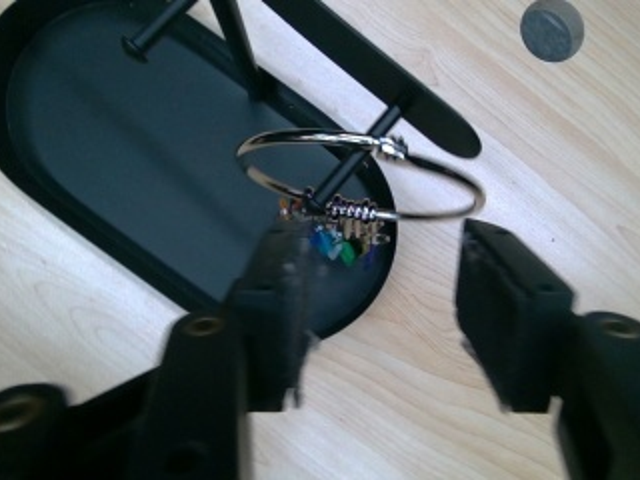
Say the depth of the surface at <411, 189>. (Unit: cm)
31.5 cm
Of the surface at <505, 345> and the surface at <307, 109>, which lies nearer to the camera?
The surface at <505, 345>
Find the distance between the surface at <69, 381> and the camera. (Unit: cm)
31.2 cm
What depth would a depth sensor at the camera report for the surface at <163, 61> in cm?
31.5 cm
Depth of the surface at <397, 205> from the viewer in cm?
31.5 cm
